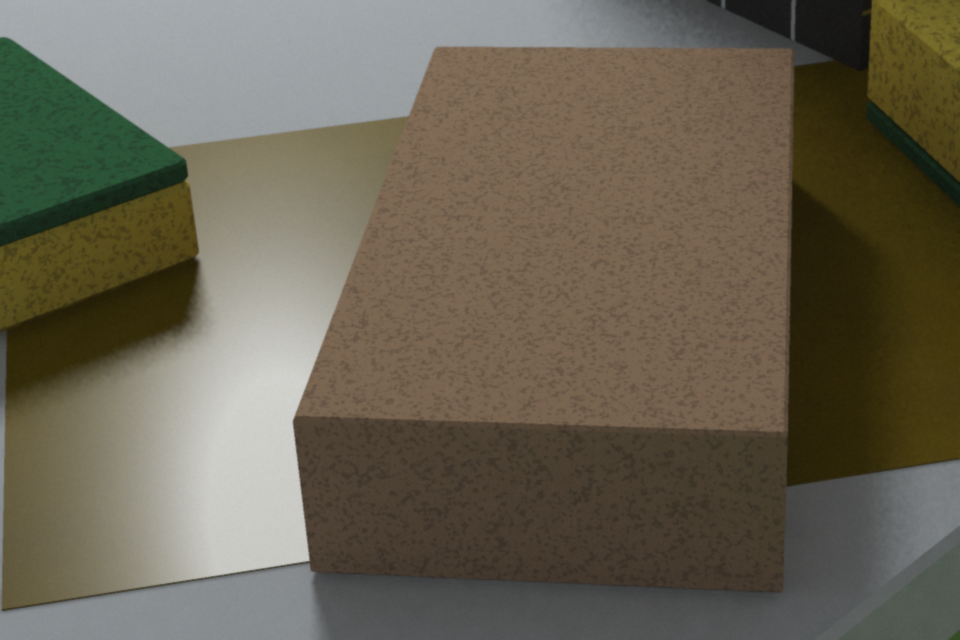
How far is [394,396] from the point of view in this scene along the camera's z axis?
0.415 metres

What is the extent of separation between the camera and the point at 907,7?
568mm

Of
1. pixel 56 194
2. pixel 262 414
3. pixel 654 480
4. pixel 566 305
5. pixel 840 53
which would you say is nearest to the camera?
pixel 654 480

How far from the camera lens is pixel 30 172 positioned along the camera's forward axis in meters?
0.533

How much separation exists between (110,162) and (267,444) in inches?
4.14

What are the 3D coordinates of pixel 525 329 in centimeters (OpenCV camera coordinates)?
(1.0, 0.2, 43.4)

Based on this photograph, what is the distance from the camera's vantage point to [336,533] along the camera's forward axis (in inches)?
16.69

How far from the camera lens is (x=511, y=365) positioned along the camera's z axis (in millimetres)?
422

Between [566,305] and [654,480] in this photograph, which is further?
[566,305]

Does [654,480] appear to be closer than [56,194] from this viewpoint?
Yes

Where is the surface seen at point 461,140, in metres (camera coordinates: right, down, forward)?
(-0.005, -0.045, 0.513)

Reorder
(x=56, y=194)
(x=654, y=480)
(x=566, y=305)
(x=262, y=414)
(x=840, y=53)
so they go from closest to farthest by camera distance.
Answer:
(x=654, y=480) → (x=566, y=305) → (x=262, y=414) → (x=56, y=194) → (x=840, y=53)

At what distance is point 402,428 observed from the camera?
40.8 centimetres

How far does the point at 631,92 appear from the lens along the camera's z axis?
0.532 metres

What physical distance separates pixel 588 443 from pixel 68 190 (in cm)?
18.3

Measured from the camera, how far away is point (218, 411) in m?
0.486

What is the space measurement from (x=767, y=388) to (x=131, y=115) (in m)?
0.287

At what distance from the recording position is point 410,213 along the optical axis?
48.2 cm

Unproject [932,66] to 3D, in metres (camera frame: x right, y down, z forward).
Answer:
(0.122, -0.068, 0.550)

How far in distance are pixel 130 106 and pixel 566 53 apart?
156mm

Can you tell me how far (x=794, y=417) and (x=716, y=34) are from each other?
222 millimetres

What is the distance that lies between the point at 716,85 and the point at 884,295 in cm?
7.0
